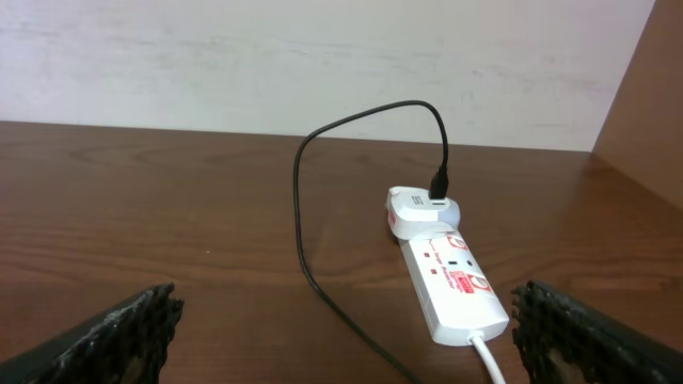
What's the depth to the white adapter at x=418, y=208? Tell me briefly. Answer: Roughly 344mm from the viewpoint.
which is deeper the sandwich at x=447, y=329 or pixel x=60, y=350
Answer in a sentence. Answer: I can't answer that: there isn't a sandwich in the photo.
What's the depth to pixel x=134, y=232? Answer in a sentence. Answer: That's 374mm.
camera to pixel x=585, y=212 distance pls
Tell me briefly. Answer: Approximately 463mm.
